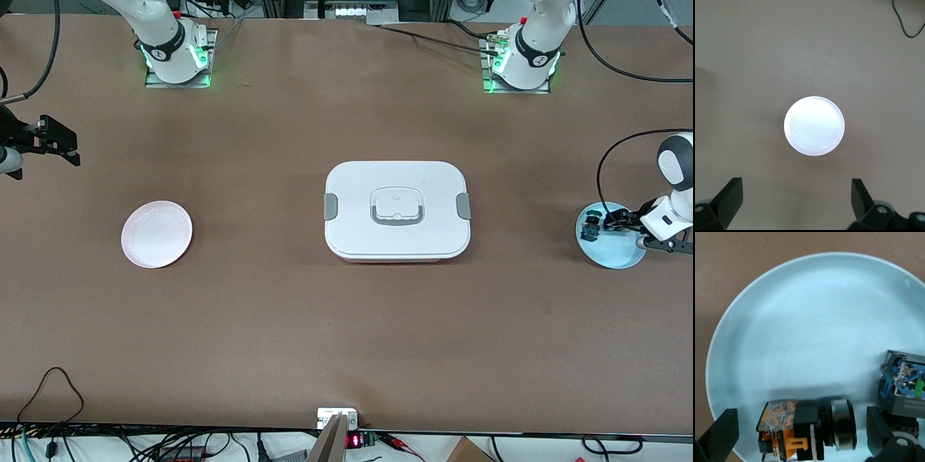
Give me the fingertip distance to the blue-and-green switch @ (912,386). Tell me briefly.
approx 8.1cm
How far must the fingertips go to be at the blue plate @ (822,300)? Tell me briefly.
8.5cm.
